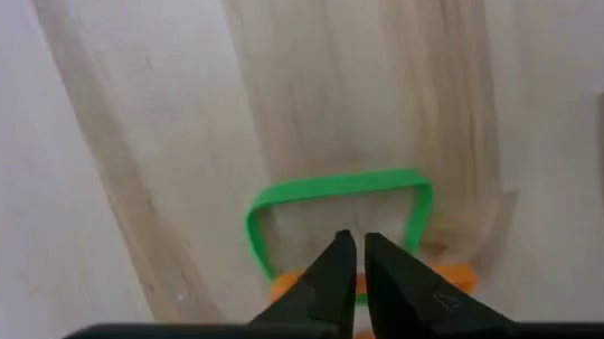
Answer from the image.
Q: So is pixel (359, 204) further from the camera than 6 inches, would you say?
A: Nope.
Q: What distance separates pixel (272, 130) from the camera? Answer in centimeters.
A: 11.0
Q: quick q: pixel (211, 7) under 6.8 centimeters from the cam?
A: Nope.
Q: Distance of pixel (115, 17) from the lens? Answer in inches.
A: 3.9
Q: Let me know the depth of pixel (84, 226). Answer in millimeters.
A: 107
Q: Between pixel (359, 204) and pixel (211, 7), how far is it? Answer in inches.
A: 2.8
